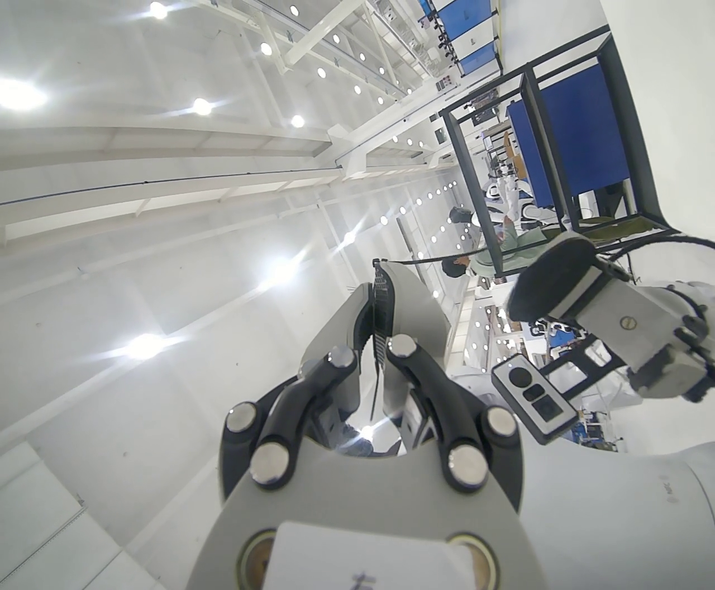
[INFO] point <546, 300> range from camera (feet): 0.6
[INFO] lens-to-point <130, 89> distance (feet): 10.4
[INFO] point <644, 496> or point <378, 336> in front: point <378, 336>
